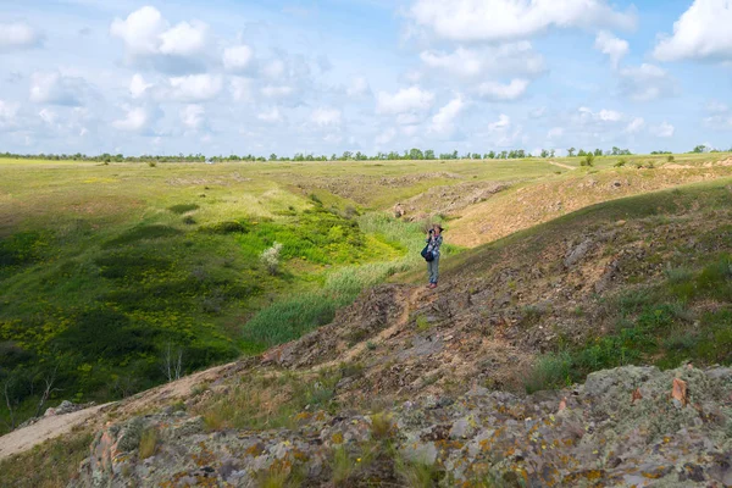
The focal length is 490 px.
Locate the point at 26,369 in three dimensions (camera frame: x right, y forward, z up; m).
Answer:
(-16.06, 23.38, -5.91)

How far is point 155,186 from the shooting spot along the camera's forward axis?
6519cm

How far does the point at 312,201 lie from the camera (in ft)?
214

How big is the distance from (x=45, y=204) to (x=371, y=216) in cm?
3505

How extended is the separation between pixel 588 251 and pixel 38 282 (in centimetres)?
3387

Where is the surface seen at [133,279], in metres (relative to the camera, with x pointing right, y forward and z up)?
(-16.24, 34.56, -2.52)

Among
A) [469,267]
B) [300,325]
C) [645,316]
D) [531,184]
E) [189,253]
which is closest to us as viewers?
[645,316]

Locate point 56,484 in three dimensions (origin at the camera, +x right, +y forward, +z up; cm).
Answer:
(-649, 1038, -506)

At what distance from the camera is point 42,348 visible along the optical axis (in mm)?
25031

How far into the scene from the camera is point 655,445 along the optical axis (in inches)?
199

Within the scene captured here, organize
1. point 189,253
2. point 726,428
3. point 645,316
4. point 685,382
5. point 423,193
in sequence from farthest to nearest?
point 423,193 > point 189,253 > point 645,316 > point 685,382 > point 726,428

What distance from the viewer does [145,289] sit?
3316 cm

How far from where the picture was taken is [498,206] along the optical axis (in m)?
49.5

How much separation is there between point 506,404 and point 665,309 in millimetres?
4822

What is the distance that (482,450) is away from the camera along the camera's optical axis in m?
5.52

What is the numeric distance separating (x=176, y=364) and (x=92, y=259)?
1767cm

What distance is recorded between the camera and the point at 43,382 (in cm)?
2272

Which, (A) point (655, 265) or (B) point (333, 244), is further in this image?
(B) point (333, 244)

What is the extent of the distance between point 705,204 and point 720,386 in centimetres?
2778

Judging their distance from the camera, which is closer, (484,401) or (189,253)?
(484,401)

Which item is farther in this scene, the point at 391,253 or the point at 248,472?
the point at 391,253

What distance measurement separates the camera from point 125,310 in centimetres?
3025

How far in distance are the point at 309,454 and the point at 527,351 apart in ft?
18.8
